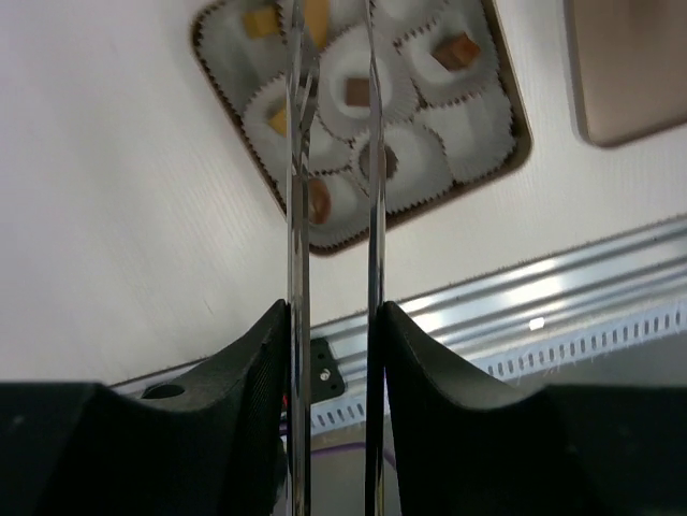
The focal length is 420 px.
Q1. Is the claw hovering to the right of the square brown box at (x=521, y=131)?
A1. No.

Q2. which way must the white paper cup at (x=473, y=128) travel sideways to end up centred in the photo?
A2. left

